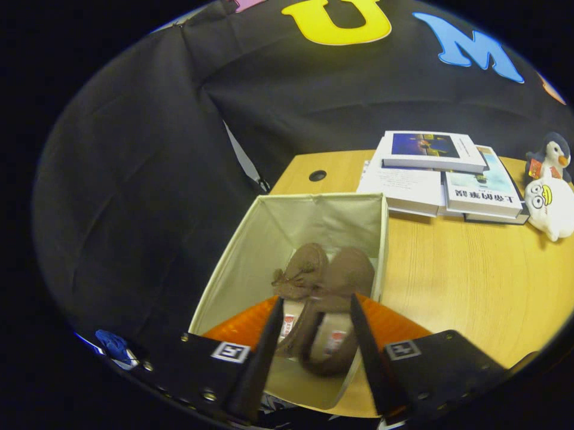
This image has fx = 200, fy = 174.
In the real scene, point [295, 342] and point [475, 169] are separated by five hundred twelve millimetres, point to point.
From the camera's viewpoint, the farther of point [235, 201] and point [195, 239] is point [235, 201].
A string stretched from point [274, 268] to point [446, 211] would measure three hundred fifty-six millimetres.
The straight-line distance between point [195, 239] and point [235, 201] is two hundred eighty-four millimetres.
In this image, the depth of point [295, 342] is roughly two hundred forty-eight millimetres.
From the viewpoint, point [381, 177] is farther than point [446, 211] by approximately seventy-seven millimetres.
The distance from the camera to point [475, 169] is two hundred fifty-three millimetres.
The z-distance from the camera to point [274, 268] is three hundred thirty-one millimetres.
